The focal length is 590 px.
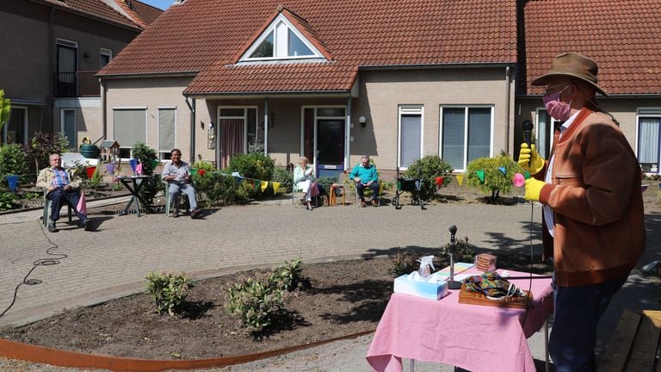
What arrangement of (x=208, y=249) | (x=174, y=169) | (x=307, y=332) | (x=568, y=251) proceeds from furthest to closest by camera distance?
(x=174, y=169) > (x=208, y=249) > (x=307, y=332) > (x=568, y=251)

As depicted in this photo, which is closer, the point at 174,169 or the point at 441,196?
the point at 174,169

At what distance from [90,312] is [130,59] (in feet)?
59.4

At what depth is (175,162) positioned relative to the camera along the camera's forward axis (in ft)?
42.6

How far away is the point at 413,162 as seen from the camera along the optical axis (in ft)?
55.3

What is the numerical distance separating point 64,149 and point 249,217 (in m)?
9.90

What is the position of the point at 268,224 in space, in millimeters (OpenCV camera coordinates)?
(-1249, 777, 12039)

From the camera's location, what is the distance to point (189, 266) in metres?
8.30

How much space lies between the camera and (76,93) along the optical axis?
2612cm

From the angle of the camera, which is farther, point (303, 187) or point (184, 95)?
point (184, 95)

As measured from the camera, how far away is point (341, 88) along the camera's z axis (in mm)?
17172

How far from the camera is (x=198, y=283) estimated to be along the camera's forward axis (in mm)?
7207

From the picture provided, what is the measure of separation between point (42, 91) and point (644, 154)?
22732 mm

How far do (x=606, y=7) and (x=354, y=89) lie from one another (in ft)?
30.1

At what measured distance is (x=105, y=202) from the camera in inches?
591

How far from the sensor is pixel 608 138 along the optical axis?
124 inches

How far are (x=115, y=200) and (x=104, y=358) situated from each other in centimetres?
1138

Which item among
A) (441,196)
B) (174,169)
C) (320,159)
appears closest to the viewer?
(174,169)

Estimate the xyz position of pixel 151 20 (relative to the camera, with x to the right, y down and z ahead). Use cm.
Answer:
(-973, -898, 3216)

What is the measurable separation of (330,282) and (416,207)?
760 centimetres

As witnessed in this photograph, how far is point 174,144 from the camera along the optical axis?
2141 cm

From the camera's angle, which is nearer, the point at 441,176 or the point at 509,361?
the point at 509,361

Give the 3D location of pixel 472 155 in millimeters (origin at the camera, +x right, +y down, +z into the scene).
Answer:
(4251, -912, 17703)
